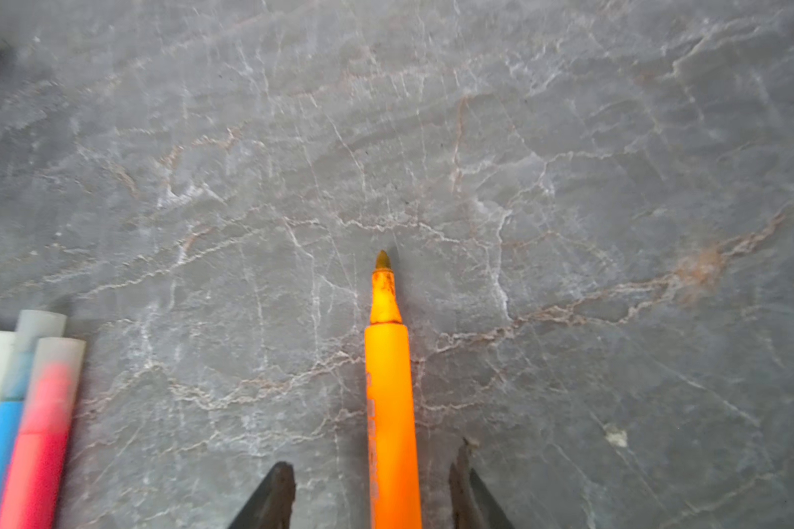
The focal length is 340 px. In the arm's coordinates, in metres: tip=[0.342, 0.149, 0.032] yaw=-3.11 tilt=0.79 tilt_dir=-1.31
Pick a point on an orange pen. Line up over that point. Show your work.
Orange pen: pixel (393, 457)
Where the gripper would land: (371, 479)
Gap right in the picture ~ 0.006 m
Gap up in the picture ~ 0.006 m
Picture right, in the arm's axes = (cos(yaw), sin(yaw)) = (cos(-3.11), sin(-3.11)) = (-1.000, -0.032)
Picture up, in the arm's axes = (-sin(yaw), cos(yaw)) = (0.032, -1.000)
Move = gap right * picture right + gap up * picture up = 0.006 * (-1.000, -0.032) + 0.006 * (0.032, -1.000) = (-0.006, -0.006) m
Target = tip + move = (0.342, 0.149) + (-0.006, -0.006) = (0.336, 0.143) m
Length of the move = sqrt((-0.006)**2 + (-0.006)**2) = 0.008 m
Lined up to begin with (within 0.02 m)? 0.008 < 0.02, so yes
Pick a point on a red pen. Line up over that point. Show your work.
Red pen: pixel (22, 528)
Where the gripper would land: (371, 479)
Gap right in the picture ~ -0.136 m
Gap up in the picture ~ -0.023 m
Picture right, in the arm's axes = (cos(yaw), sin(yaw)) = (cos(-3.11), sin(-3.11)) = (-1.000, -0.032)
Picture up, in the arm's axes = (-sin(yaw), cos(yaw)) = (0.032, -1.000)
Move = gap right * picture right + gap up * picture up = -0.136 * (-1.000, -0.032) + (-0.023) * (0.032, -1.000) = (0.135, 0.027) m
Target = tip + move = (0.342, 0.149) + (0.135, 0.027) = (0.477, 0.176) m
Length of the move = sqrt(0.135**2 + 0.027**2) = 0.138 m
Lined up to begin with (within 0.02 m)? 0.138 >= 0.02, so no
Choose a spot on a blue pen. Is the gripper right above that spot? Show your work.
Blue pen: pixel (39, 324)
Where the gripper would land: (371, 479)
Gap right in the picture ~ -0.153 m
Gap up in the picture ~ 0.051 m
Picture right, in the arm's axes = (cos(yaw), sin(yaw)) = (cos(-3.11), sin(-3.11)) = (-1.000, -0.032)
Picture up, in the arm's axes = (-sin(yaw), cos(yaw)) = (0.032, -1.000)
Move = gap right * picture right + gap up * picture up = -0.153 * (-1.000, -0.032) + 0.051 * (0.032, -1.000) = (0.155, -0.046) m
Target = tip + move = (0.342, 0.149) + (0.155, -0.046) = (0.497, 0.103) m
Length of the move = sqrt(0.155**2 + (-0.046)**2) = 0.162 m
Lined up (within 0.02 m)? 0.162 >= 0.02, so no
